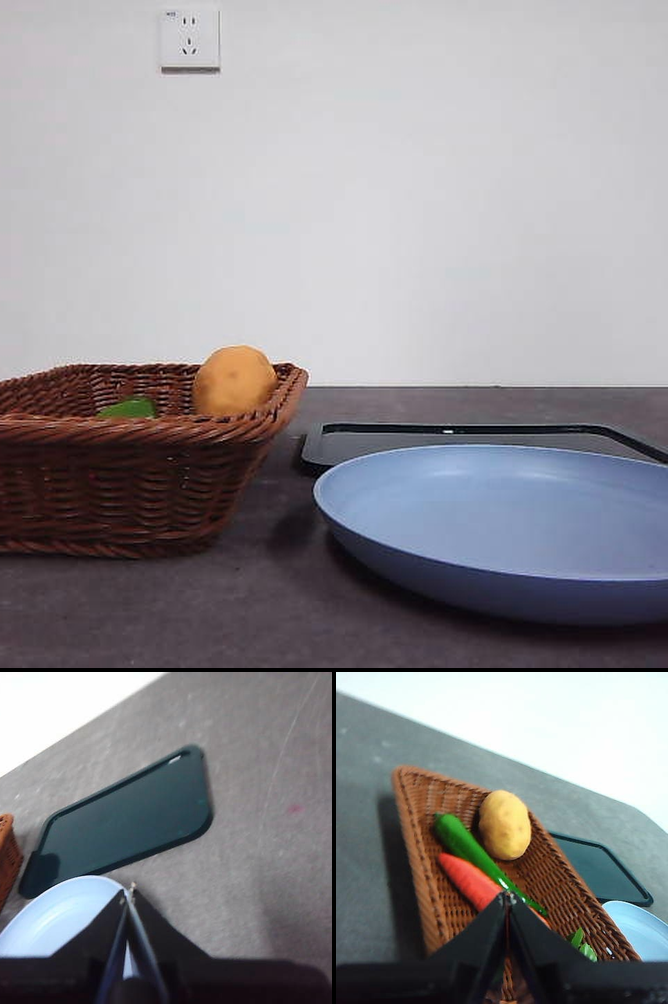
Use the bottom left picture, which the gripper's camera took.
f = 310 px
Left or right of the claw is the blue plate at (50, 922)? That's left.
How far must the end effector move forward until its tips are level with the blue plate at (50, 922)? I'd say 174 mm.
